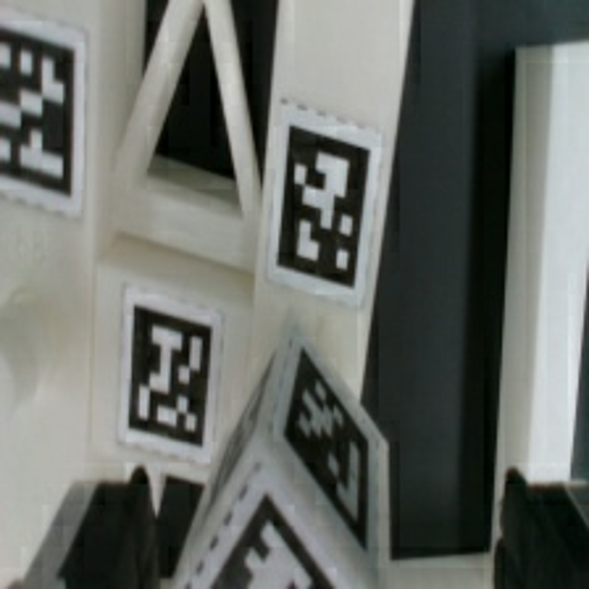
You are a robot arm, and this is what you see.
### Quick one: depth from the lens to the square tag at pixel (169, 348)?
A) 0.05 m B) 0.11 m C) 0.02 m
B)

